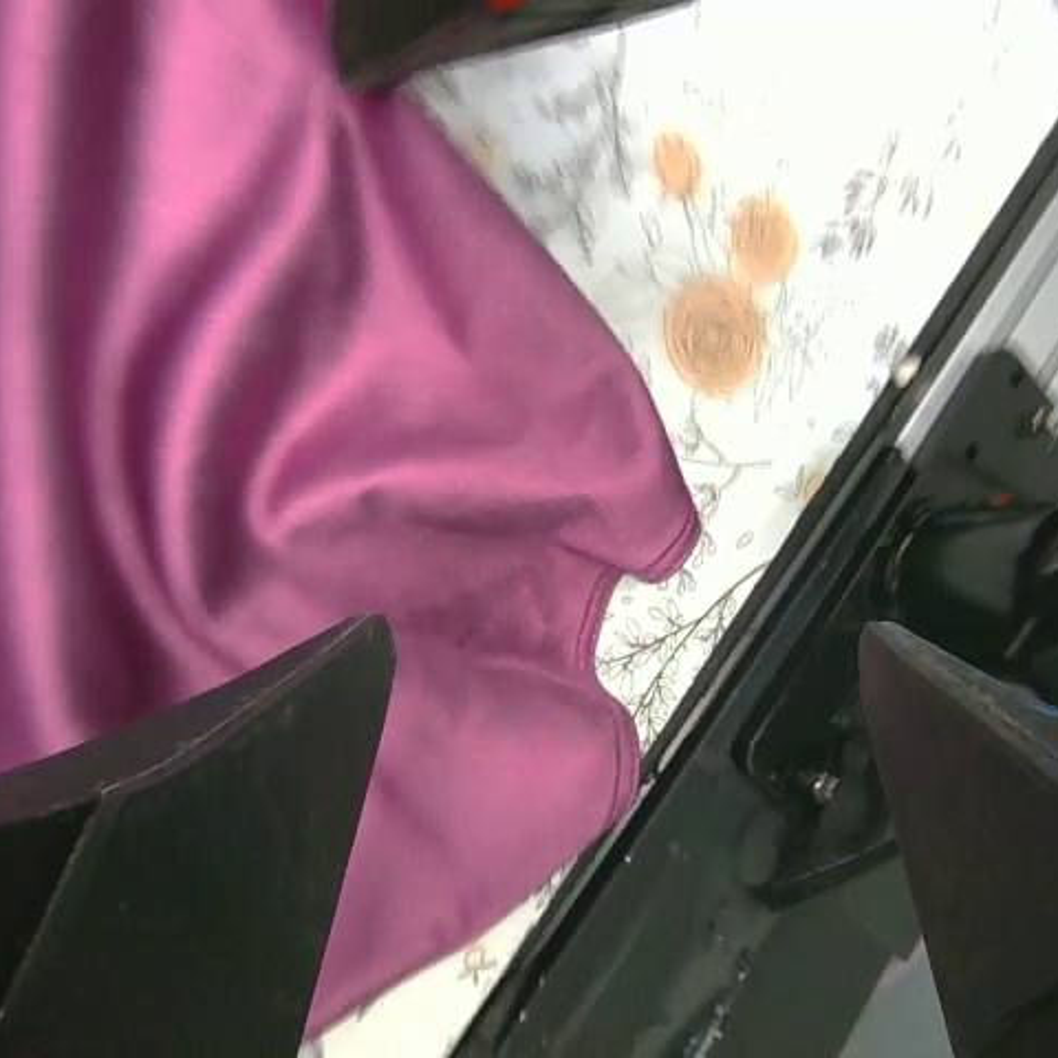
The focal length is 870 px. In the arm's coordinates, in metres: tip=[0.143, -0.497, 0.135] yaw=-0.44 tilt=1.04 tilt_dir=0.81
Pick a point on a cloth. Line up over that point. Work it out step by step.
Cloth: pixel (278, 386)
Where the gripper would land: (444, 626)
Gap right in the image ~ -0.047 m
Gap up in the image ~ 0.063 m
Image right, in the arm's axes = (cos(yaw), sin(yaw)) = (cos(-0.44), sin(-0.44)) = (0.905, -0.426)
Image up, in the arm's axes = (-sin(yaw), cos(yaw)) = (0.426, 0.905)
Move = gap right * image right + gap up * image up = -0.047 * (0.905, -0.426) + 0.063 * (0.426, 0.905) = (-0.016, 0.077) m
Goal = tip + move = (0.143, -0.497) + (-0.016, 0.077) = (0.127, -0.420) m
Distance to move = sqrt((-0.016)**2 + 0.077**2) = 0.079 m
Lined up already (within 0.02 m)? 0.079 >= 0.02, so no
